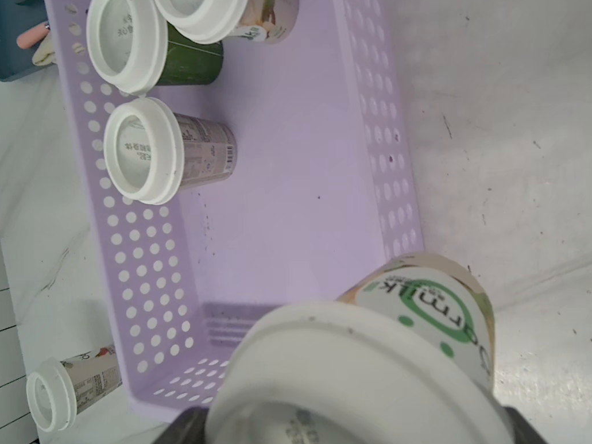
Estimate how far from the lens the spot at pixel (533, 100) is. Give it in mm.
196

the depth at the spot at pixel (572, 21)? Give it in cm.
18.0

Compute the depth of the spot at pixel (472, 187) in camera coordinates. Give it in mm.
224

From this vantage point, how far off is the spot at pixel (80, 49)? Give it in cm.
33.7

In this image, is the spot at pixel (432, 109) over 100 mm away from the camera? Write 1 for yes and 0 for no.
1

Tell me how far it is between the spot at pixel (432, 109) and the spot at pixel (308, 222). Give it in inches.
4.8

